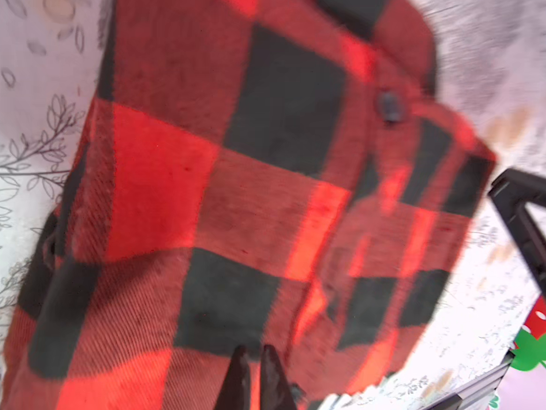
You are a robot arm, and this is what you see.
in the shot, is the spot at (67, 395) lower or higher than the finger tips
lower
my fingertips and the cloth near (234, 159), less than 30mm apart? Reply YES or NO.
NO
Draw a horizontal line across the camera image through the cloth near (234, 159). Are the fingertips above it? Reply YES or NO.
NO
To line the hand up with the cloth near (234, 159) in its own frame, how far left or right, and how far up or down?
left by 7mm and up by 45mm
